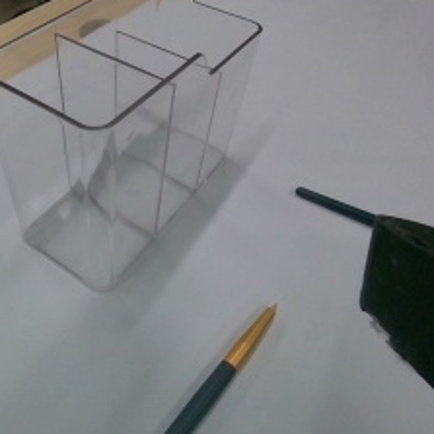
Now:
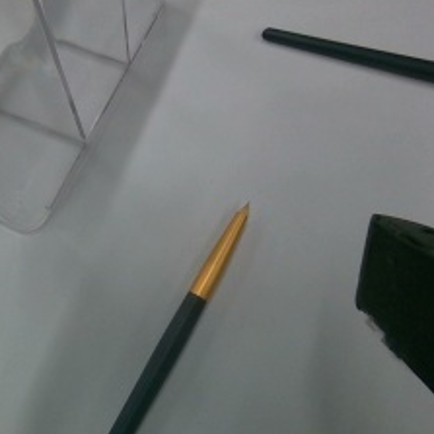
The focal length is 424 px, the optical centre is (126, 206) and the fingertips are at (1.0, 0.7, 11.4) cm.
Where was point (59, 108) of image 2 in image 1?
[139, 209]
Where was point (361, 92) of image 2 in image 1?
[369, 243]
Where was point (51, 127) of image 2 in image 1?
[131, 220]
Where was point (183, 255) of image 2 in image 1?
[220, 333]
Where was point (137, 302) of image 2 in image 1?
[178, 361]
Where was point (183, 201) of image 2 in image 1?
[224, 293]
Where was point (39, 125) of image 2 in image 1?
[122, 217]
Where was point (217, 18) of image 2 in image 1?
[262, 174]
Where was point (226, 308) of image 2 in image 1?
[252, 382]
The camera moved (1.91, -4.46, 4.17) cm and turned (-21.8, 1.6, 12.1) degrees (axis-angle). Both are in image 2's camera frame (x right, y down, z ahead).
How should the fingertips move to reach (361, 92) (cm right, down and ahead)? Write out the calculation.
Match in image 1: (369, 243)
Lens distortion: small
Without the rotation = (369, 243) rotated by (21.8, -1.6, -12.1) degrees = (353, 25)
Shift in y = 25 − 92 = -67 px
Pixels from centre = 25 − 206 = -181 px
Depth = (focal length × move down − pixels from centre × move ahead) / shift = (424 × (-4.46) − (-181) × 4.17) / (-67) = (-1891.04 − (-754.77)) / (-67) = -1136.27 / (-67) = 17.0 cm
Right of the camera = (x − centre x) × depth / focal length = (361 − 126) × 17.0 / 424 = 9.4 cm
Down from the camera = (y − centre y) × depth / focal length = (92 − 206) × 17.0 / 424 = -4.6 cm
Offset = (right, down, depth) − fingertips = (9.4, -4.6, 17.0) − (1.0, 0.7, 11.4) = (8.4, -5.3, 5.6) cm
Would closing now pinch that exact spot? no
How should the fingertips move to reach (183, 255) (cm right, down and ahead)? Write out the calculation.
Match in image 1: (220, 333)
Lens distortion: small
Without the rotation = (220, 333) rotated by (21.8, -1.6, -12.1) degrees = (212, 149)
Shift in y = 149 − 255 = -106 px
Pixels from centre = 149 − 206 = -57 px
Depth = (focal length × move down − pixels from centre × move ahead) / shift = (424 × (-4.46) − (-57) × 4.17) / (-106) = (-1891.04 − (-237.69)) / (-106) = -1653.35 / (-106) = 15.6 cm
Right of the camera = (x − centre x) × depth / focal length = (183 − 126) × 15.6 / 424 = 2.1 cm
Down from the camera = (y − centre y) × depth / focal length = (255 − 206) × 15.6 / 424 = 1.8 cm
Offset = (right, down, depth) − fingertips = (2.1, 1.8, 15.6) − (1.0, 0.7, 11.4) = (1.1, 1.1, 4.2) cm
Would closing now pinch that exact spot? no
